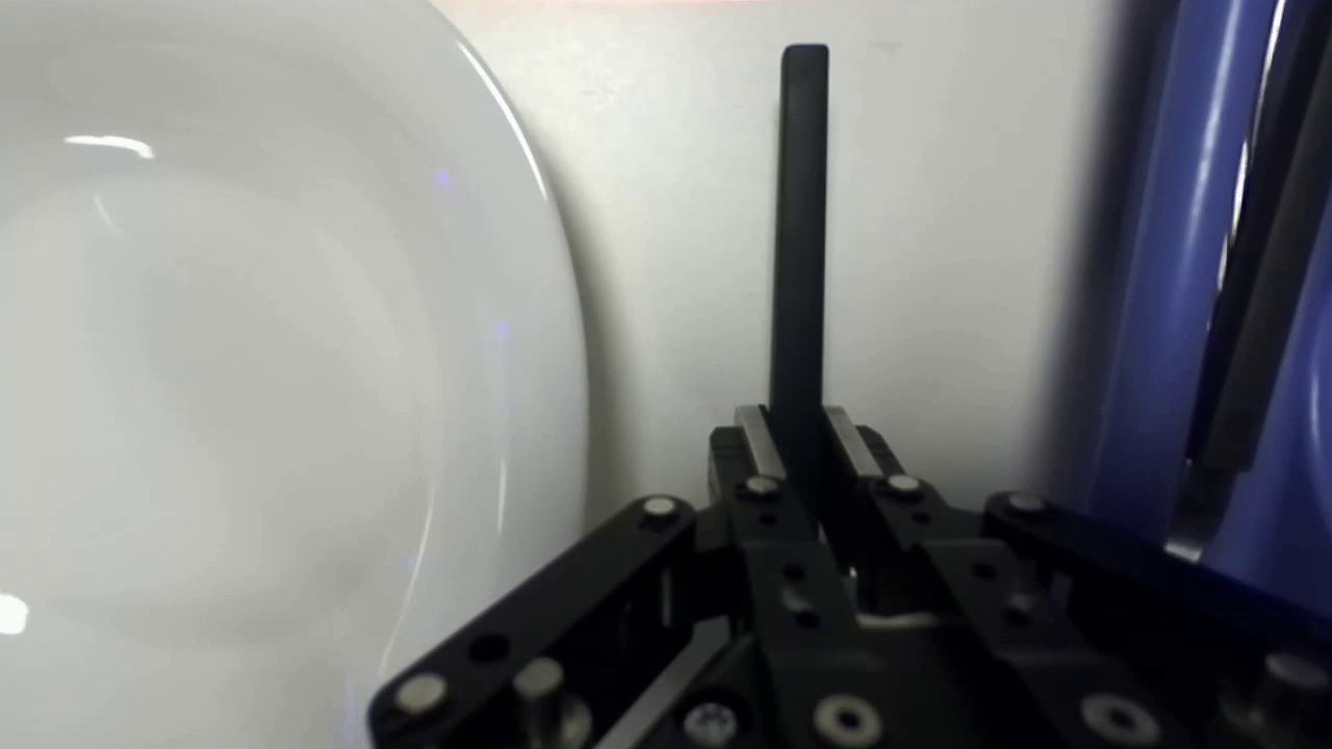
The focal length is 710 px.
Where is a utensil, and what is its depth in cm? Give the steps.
Pixel: (802, 228)
Edge pixels: (773, 263), (825, 265)
Apparent span = sqrt((825 - 773)^2 + (265 - 263)^2) = 52 px
Real span ≈ 1.2 cm
Distance = focal length * real span / apparent span = 710 * 1.2 / 52 = 16.4 cm
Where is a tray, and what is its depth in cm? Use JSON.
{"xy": [1167, 311], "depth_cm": 12.4}
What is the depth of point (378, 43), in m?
0.146
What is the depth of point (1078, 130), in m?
0.164
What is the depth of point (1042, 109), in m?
0.164
